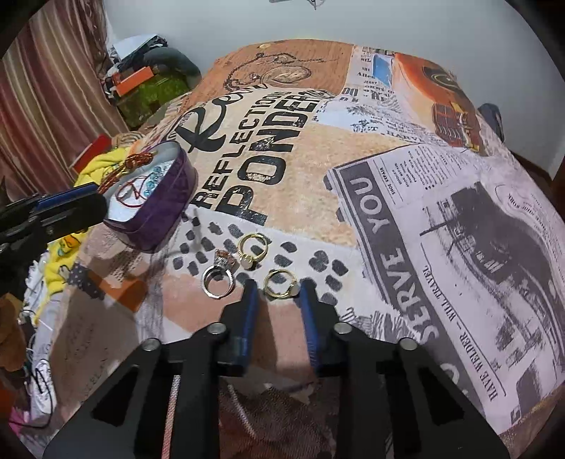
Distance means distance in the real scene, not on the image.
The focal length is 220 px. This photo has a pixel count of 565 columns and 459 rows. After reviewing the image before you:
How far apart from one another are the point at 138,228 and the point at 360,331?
0.15 m

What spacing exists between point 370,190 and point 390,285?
68 mm

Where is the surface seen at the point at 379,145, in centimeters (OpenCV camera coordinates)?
(8.6, -7.3, 15.5)

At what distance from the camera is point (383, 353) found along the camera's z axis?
0.200ft

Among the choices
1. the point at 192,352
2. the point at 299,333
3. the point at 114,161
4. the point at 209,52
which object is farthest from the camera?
the point at 209,52

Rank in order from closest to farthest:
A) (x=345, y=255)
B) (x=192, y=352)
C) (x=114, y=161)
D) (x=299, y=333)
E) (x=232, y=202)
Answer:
(x=192, y=352) < (x=299, y=333) < (x=345, y=255) < (x=232, y=202) < (x=114, y=161)

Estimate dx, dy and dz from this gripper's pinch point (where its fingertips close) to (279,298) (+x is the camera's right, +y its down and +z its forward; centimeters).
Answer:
(0.1, 0.1, -0.6)

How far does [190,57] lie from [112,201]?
68.44 inches

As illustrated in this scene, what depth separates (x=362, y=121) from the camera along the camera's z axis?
0.18m

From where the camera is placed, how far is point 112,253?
15.2 centimetres

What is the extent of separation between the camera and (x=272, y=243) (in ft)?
0.47

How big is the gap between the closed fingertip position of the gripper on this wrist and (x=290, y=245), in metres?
0.03

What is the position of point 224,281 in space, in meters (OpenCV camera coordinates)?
(-0.033, 0.030, 0.134)

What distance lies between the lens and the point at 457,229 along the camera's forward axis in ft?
0.39

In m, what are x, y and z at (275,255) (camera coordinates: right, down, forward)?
(0.000, 0.014, 0.139)

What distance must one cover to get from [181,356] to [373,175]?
0.16m

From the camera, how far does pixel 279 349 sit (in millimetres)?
105

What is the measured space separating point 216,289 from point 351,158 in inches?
5.39

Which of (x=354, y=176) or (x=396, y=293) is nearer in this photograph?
(x=396, y=293)

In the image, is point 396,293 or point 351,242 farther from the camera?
point 351,242

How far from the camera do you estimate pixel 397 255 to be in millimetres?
124

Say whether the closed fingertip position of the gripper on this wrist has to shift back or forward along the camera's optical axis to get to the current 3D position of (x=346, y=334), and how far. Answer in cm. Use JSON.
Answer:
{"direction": "back", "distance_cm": 5.7}

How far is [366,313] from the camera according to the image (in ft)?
0.36

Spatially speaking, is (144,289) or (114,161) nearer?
(144,289)

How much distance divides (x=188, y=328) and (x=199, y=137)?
19.7 centimetres

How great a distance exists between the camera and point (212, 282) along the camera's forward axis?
0.441ft

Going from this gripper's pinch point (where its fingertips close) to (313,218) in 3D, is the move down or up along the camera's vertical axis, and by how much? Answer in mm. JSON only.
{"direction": "up", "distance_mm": 47}
